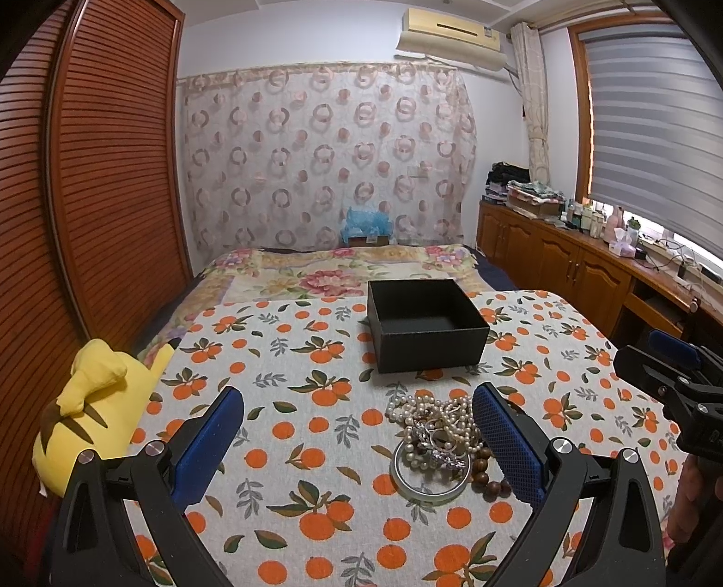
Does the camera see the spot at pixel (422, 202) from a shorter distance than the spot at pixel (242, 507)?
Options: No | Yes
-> No
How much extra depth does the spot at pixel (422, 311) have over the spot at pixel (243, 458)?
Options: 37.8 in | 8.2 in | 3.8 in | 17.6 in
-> 8.2 in
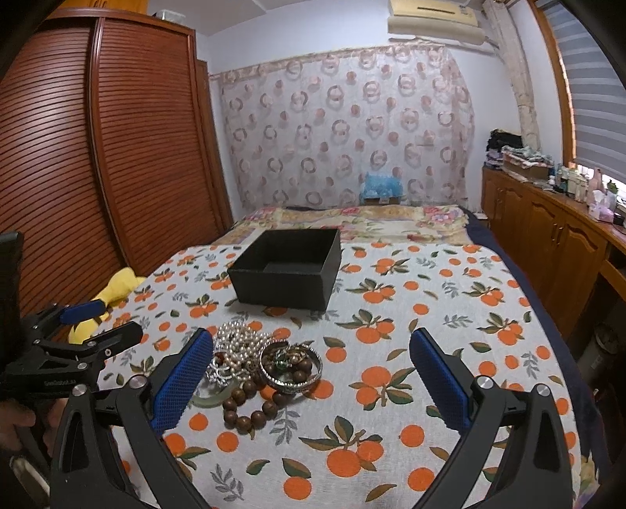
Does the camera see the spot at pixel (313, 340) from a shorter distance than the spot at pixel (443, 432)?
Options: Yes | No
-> No
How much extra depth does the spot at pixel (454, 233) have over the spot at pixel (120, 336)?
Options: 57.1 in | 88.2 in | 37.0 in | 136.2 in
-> 37.0 in
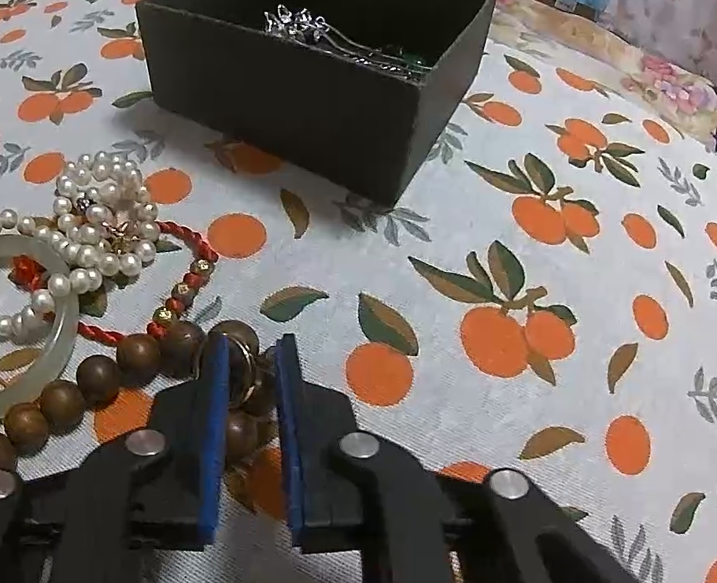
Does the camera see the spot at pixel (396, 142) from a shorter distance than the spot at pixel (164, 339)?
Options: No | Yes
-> No
